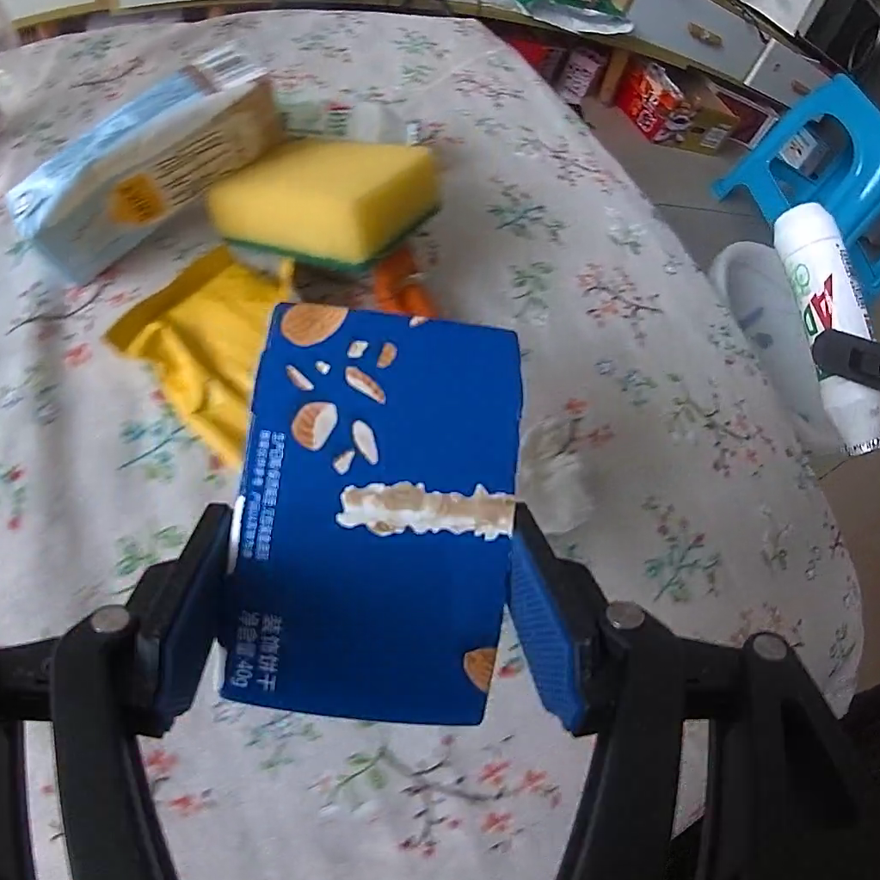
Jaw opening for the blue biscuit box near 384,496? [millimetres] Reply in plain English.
The blue biscuit box near 384,496 is approximately 56 mm in width.

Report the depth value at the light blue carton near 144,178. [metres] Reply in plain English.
The range from the camera to the light blue carton near 144,178 is 0.191 m.

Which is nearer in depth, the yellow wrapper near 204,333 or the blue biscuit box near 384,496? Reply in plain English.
Comparing the yellow wrapper near 204,333 with the blue biscuit box near 384,496, the nearer to the camera is the blue biscuit box.

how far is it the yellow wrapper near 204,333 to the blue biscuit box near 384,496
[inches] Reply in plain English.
The vector from the yellow wrapper near 204,333 to the blue biscuit box near 384,496 has a length of 4.7 in.

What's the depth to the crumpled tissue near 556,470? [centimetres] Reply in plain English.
The camera is separated from the crumpled tissue near 556,470 by 18.6 cm.

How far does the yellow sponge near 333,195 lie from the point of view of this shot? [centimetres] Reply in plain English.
In camera coordinates, the yellow sponge near 333,195 has a depth of 17.9 cm.

